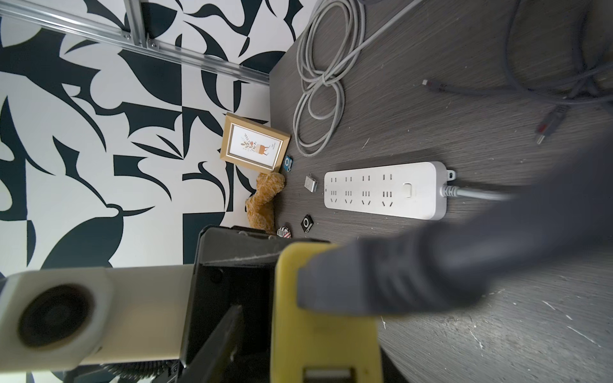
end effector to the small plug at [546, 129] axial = 15.6 cm
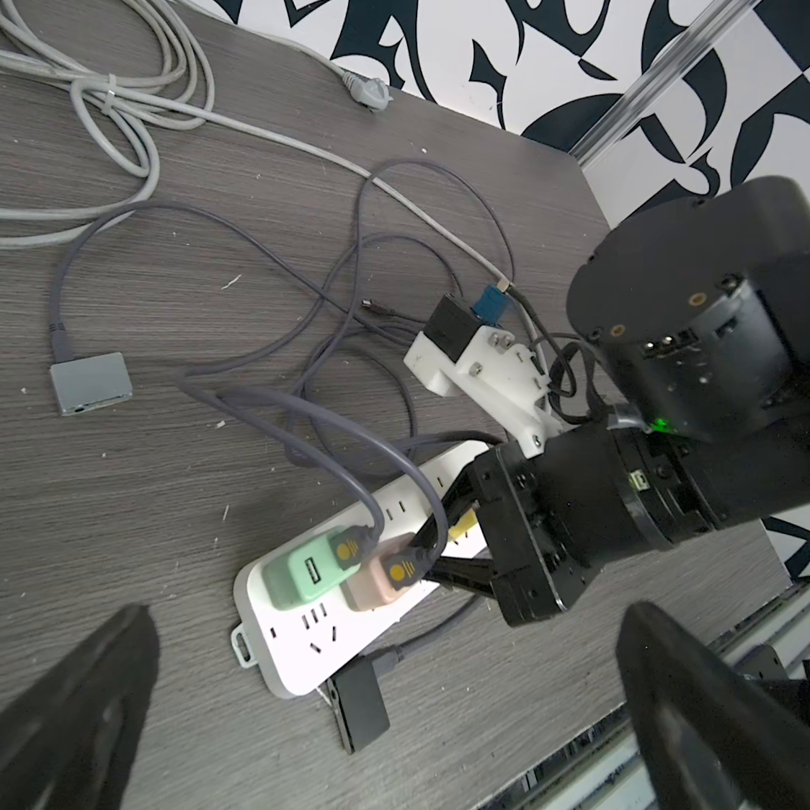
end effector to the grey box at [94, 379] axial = 19.7 cm
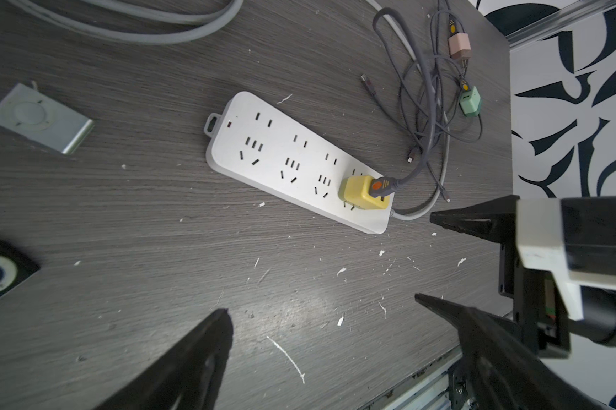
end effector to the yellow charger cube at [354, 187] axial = 17.2 cm
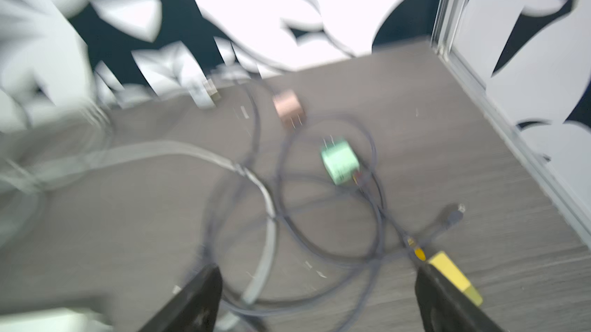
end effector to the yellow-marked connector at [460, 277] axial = 8.1 cm
